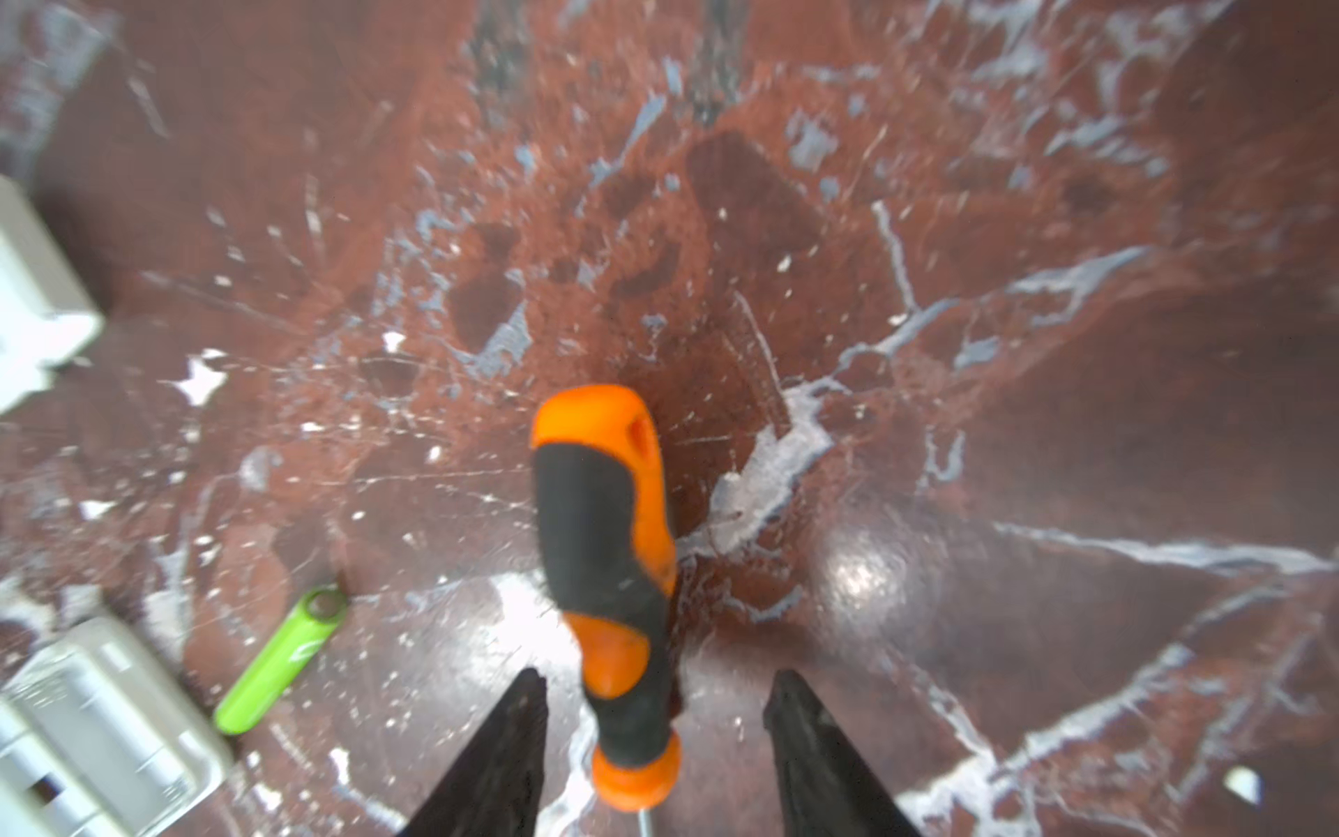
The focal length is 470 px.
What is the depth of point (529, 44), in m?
0.090
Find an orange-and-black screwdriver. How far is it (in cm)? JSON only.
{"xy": [606, 573], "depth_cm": 7.8}
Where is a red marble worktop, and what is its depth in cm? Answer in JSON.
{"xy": [1015, 362], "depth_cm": 8.8}
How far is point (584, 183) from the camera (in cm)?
9.3
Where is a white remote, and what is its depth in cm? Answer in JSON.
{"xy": [95, 725], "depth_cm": 12.0}
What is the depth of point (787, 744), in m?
0.082
